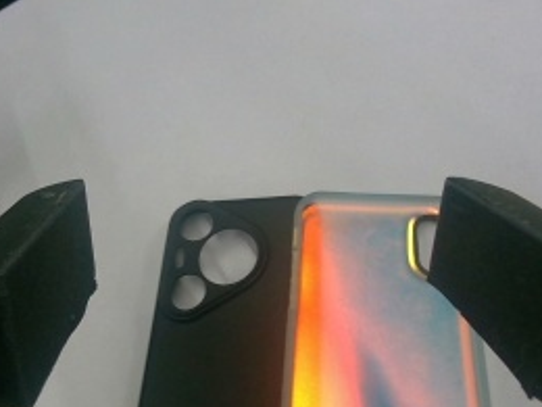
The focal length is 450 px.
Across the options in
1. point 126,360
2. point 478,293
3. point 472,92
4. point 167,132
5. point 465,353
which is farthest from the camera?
point 167,132

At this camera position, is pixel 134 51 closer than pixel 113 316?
No

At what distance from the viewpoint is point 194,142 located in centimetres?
26.3

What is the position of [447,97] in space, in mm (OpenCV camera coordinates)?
(90, -55, 243)

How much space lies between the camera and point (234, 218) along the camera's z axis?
22.2 centimetres

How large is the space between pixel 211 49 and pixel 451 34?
0.479ft

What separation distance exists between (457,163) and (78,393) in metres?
0.208

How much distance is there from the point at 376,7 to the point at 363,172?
0.403ft

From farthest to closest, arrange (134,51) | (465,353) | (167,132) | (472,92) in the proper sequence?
(134,51) → (167,132) → (472,92) → (465,353)

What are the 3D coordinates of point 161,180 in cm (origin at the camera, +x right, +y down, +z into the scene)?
(-6.3, -1.3, 25.4)

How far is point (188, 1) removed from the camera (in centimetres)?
33.8

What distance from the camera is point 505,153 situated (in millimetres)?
219

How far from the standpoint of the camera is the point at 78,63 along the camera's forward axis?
0.331 meters

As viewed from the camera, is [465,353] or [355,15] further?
[355,15]

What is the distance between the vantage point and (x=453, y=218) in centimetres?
10.0

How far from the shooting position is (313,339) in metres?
0.190

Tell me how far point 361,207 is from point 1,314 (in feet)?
0.582

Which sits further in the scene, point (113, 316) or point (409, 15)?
point (409, 15)

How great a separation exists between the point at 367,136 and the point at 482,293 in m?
0.157

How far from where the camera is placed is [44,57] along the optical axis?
347 mm

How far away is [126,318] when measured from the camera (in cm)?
21.5

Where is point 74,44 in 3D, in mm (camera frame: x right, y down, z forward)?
(-155, -125, 346)

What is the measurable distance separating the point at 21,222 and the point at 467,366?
0.542 feet
